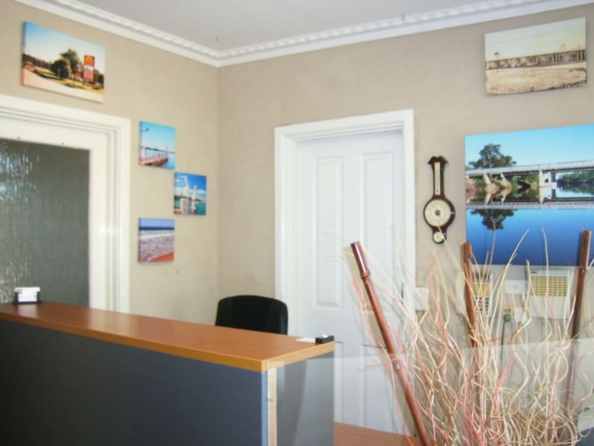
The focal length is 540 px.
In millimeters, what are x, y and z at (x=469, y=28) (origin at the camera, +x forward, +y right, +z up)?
(2938, 946, 1069)

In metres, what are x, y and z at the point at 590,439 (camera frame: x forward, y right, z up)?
(0.76, 0.41, -0.30)

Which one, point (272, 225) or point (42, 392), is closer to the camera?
point (42, 392)

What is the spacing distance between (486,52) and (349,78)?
82 cm

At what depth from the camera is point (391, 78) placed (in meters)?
3.16

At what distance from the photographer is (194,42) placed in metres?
3.53

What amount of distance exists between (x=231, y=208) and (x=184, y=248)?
1.42 ft

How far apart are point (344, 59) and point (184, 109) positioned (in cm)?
111

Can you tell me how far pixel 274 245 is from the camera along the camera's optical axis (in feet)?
11.7

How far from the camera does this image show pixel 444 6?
114 inches

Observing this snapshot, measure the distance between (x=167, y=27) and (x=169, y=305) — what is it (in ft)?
5.64

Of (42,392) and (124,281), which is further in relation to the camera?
(124,281)

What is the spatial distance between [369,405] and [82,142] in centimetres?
255

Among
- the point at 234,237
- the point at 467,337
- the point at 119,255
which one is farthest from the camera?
the point at 234,237

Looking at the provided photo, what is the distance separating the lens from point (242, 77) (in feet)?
12.2

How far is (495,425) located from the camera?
2.38ft

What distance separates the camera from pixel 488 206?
279 cm

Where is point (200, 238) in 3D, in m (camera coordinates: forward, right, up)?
(3.71, -0.66, -0.11)

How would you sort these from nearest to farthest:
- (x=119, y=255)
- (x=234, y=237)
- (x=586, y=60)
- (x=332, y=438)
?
1. (x=332, y=438)
2. (x=586, y=60)
3. (x=119, y=255)
4. (x=234, y=237)

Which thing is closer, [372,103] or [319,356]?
[319,356]

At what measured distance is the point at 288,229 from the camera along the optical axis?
11.6 feet

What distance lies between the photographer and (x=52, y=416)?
1.75 m

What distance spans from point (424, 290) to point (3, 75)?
7.73 ft
